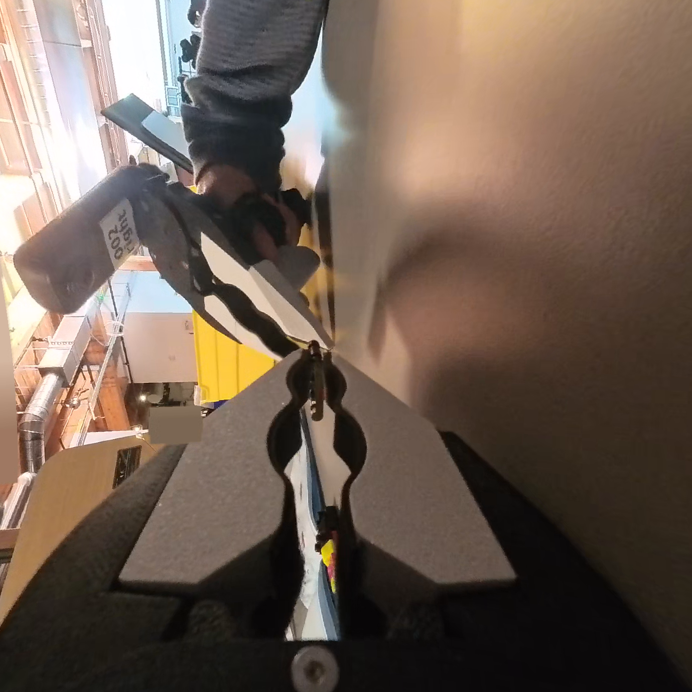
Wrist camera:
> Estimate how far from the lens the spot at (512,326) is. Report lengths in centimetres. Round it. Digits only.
10
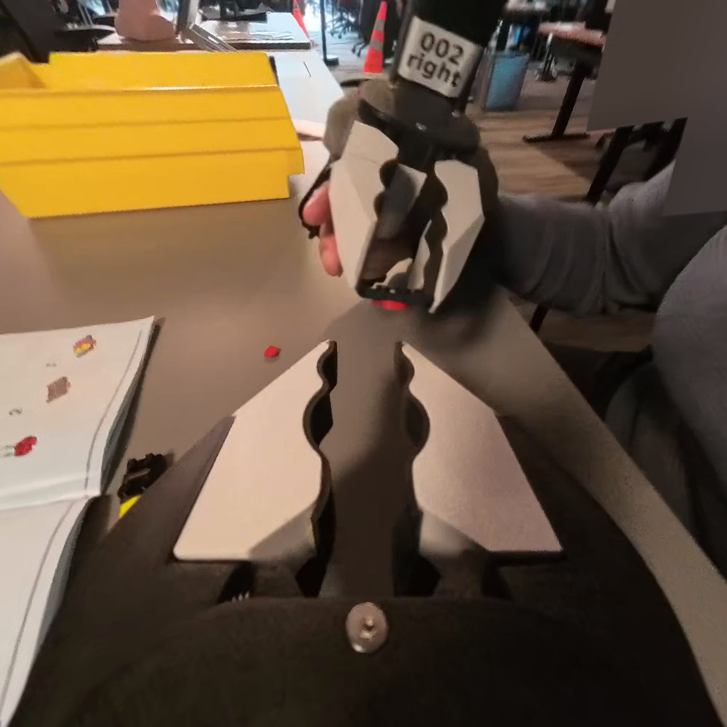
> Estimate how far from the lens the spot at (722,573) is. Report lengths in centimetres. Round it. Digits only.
17
